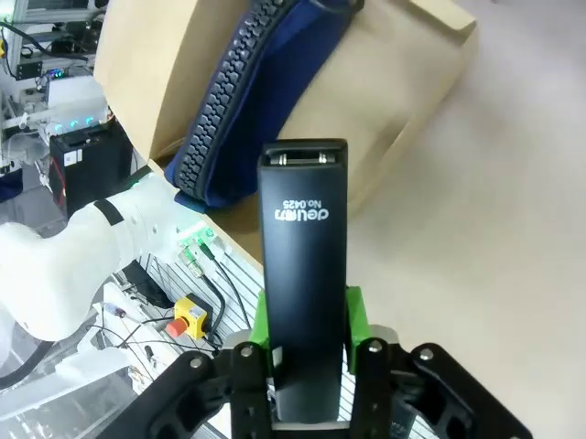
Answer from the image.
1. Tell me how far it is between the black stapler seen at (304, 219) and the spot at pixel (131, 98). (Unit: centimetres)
28.4
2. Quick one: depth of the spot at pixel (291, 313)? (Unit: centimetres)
10.8
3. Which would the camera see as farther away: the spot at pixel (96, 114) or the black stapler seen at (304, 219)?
spot at pixel (96, 114)
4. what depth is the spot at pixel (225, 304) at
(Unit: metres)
0.686
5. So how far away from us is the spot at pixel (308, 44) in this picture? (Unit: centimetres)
19.9
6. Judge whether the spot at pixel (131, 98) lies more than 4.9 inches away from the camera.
Yes
